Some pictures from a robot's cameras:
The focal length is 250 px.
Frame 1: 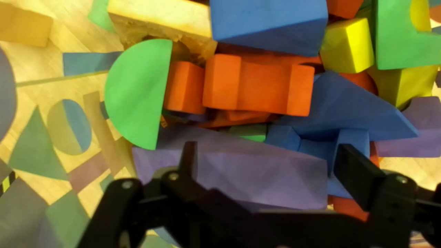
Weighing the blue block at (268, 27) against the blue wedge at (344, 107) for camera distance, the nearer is the blue block.
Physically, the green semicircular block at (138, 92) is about 0.070 meters in length.
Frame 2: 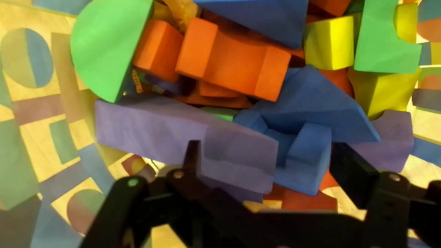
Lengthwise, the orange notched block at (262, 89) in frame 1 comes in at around 0.079 meters.
